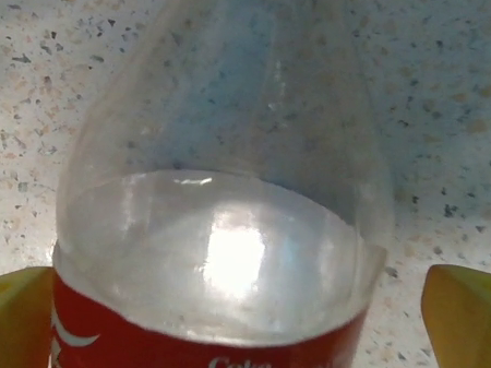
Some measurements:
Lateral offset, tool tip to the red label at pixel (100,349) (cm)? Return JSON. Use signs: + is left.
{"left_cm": 2.1}
